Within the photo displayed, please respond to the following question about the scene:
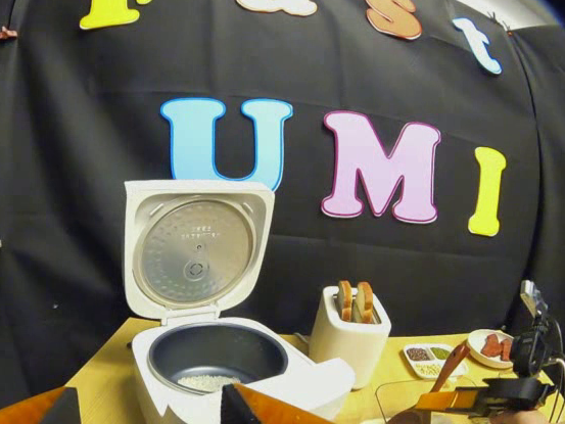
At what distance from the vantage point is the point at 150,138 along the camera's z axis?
2.502 ft

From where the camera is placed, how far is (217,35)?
762 millimetres

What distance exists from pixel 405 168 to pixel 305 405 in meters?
0.746

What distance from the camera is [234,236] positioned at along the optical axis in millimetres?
527

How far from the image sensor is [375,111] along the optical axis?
868mm

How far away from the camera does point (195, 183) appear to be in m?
0.455

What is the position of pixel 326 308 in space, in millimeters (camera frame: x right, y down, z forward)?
(102, 215, 652)

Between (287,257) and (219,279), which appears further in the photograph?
(287,257)

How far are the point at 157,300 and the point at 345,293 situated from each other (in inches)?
14.33

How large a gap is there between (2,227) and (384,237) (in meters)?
1.062

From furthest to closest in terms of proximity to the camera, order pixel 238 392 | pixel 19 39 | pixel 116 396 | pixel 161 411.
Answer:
pixel 19 39 > pixel 116 396 > pixel 161 411 > pixel 238 392

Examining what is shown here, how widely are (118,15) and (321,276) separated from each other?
0.992 metres

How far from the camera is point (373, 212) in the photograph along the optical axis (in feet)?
2.853

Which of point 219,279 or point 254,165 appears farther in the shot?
point 254,165

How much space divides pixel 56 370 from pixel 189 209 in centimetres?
80.6

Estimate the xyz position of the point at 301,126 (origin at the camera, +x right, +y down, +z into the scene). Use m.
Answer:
(0.064, -0.250, 0.839)

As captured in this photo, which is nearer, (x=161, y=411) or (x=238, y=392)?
(x=238, y=392)

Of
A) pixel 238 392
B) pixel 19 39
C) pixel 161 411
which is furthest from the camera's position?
pixel 19 39

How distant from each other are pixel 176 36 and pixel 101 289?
84.3 centimetres

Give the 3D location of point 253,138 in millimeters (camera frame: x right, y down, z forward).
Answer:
(-63, -211, 820)

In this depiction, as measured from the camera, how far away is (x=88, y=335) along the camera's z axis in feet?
2.563

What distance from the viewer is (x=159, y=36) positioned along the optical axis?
28.89 inches

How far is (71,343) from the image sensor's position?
0.759 metres
